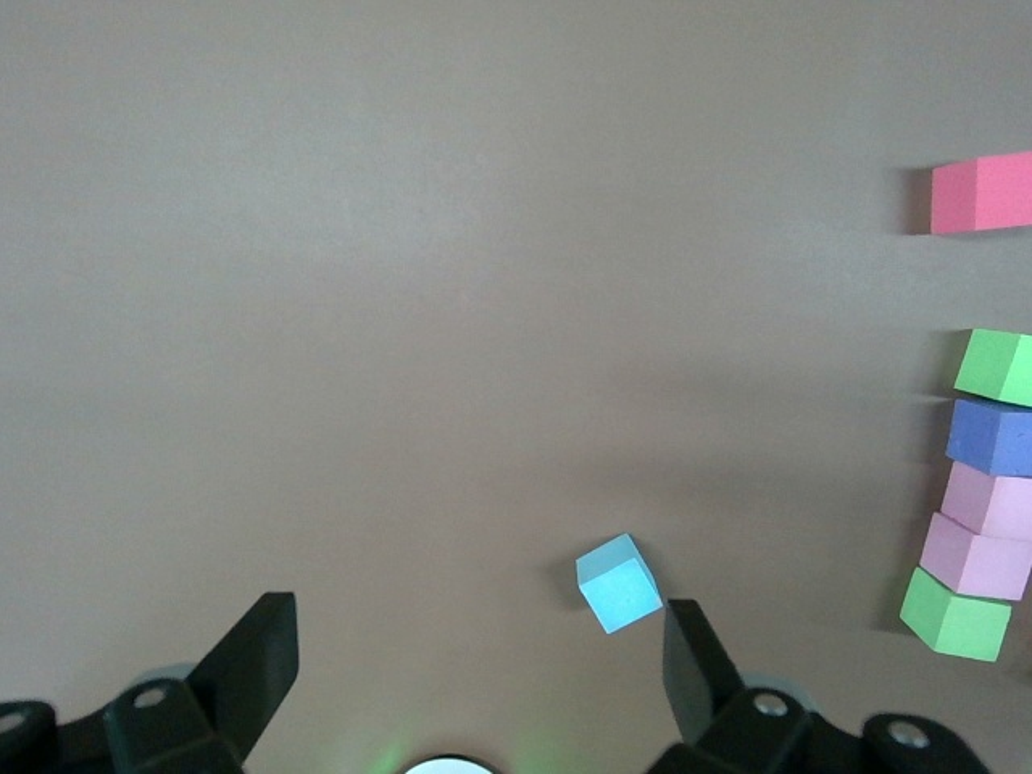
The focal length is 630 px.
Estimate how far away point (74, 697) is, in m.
0.694
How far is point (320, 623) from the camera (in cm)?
67.1
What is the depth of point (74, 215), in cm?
59.7
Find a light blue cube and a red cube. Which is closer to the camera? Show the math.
Light blue cube: pixel (620, 582), depth ≈ 59.0 cm
Red cube: pixel (981, 194), depth ≈ 52.0 cm
Depths: 52.0 < 59.0
Answer: red cube
